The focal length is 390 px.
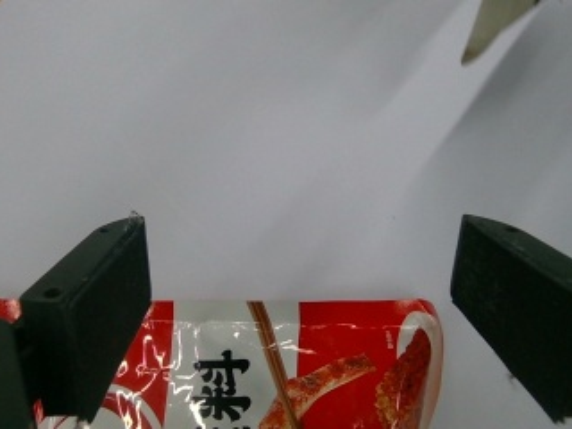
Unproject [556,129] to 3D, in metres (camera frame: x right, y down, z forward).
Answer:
(0.148, -0.046, 0.221)

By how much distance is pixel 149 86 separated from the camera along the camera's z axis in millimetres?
245

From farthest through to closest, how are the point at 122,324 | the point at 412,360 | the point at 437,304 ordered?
the point at 437,304 > the point at 412,360 > the point at 122,324

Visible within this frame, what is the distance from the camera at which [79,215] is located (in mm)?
206

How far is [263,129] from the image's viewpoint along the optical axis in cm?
22.7

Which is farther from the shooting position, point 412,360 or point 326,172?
point 326,172

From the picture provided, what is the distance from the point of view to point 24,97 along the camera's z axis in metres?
0.244

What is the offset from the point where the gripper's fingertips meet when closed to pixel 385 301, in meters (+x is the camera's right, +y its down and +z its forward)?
(0.040, 0.029, 0.052)

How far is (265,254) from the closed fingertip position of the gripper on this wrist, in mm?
82

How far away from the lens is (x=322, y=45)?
0.834 ft

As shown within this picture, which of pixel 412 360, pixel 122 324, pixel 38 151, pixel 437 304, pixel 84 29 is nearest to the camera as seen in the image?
pixel 122 324

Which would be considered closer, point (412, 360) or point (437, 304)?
point (412, 360)

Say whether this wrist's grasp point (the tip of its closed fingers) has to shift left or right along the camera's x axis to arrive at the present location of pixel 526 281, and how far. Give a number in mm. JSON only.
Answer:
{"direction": "right", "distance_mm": 45}

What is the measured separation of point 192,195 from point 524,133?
0.185 metres

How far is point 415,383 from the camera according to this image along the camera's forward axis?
0.148 metres

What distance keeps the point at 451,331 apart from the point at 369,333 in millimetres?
43

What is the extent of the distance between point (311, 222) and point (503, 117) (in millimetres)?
126

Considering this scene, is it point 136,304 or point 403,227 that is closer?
point 136,304

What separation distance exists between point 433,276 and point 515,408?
0.060 m

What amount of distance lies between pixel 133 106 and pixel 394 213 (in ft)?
0.556

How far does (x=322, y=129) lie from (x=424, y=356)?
0.130m

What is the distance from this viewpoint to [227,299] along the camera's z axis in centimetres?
18.5

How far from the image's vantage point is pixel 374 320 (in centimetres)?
16.2

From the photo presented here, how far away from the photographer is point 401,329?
0.526 ft

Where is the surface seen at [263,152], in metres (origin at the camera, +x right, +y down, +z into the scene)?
(-0.013, -0.035, 0.220)

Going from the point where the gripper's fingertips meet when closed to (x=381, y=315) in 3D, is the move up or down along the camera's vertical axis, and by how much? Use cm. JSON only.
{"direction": "down", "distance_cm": 3.4}

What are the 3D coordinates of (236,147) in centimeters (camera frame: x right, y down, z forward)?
(-2.9, -3.9, 22.2)
